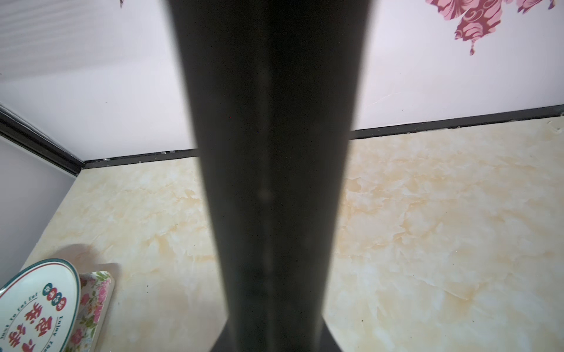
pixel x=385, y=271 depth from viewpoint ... 293 mm
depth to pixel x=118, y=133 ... 487 mm
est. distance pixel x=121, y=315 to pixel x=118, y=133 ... 372 mm
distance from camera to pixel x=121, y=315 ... 327 mm
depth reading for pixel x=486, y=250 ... 284 mm
